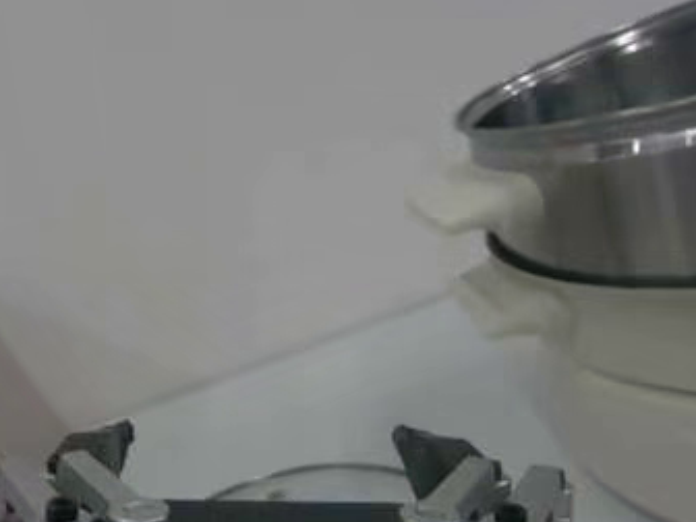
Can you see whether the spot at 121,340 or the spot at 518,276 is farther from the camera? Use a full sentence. Comparing how far the spot at 121,340 and the spot at 518,276 are from the camera, the farther is the spot at 121,340.
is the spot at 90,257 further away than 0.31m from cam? yep
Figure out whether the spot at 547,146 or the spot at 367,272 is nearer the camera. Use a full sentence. Of the spot at 547,146 and the spot at 367,272, the one nearer the lens is the spot at 547,146.
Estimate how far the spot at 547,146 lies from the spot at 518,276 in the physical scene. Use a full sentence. The real-world distance between the spot at 518,276 and the spot at 547,146 is approximately 0.085m.
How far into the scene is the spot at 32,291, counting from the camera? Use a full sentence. The estimated depth of the spot at 32,291 from the camera is 0.684m.
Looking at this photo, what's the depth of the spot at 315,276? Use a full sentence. By my estimate, the spot at 315,276 is 0.714m from the camera.
